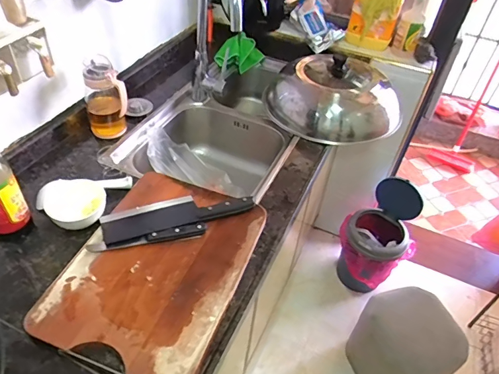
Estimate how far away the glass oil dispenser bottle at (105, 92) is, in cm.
94.9
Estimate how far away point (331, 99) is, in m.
1.12
